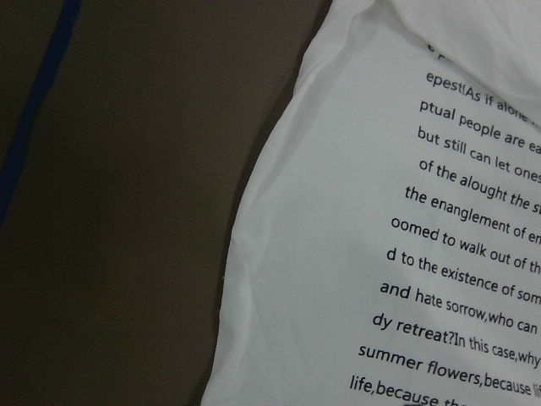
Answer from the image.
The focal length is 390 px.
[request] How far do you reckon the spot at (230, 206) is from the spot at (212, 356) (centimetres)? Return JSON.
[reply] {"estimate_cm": 8.9}
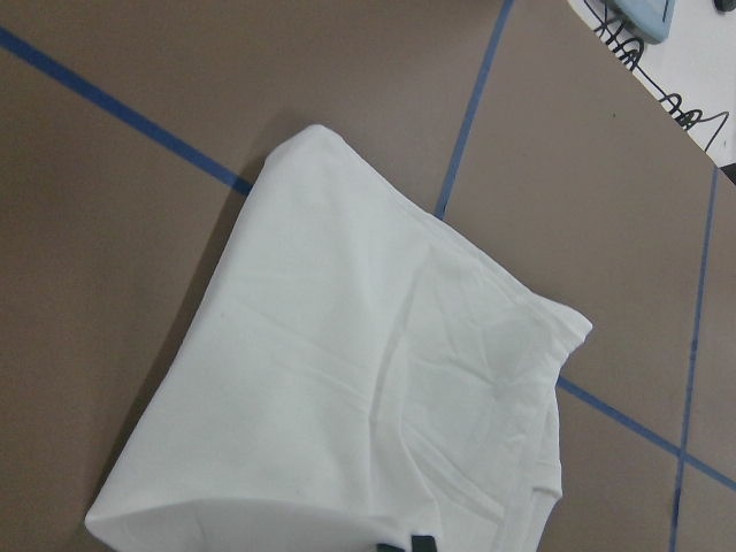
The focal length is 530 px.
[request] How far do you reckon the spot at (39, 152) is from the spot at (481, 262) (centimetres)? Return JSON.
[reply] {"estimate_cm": 33.6}
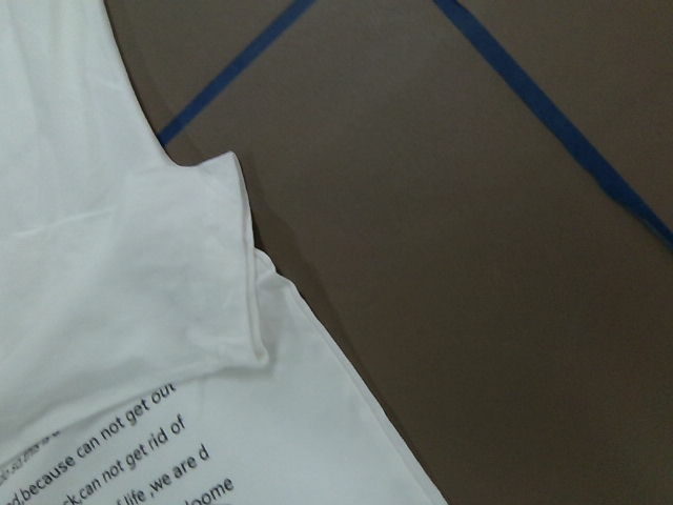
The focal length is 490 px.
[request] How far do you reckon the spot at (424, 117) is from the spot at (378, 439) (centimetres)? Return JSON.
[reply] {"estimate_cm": 17.5}
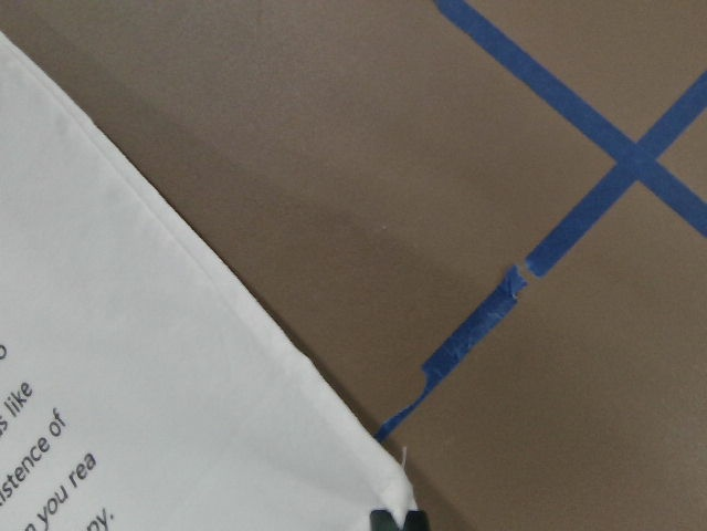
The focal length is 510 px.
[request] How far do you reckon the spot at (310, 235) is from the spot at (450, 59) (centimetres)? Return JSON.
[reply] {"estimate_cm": 9.6}
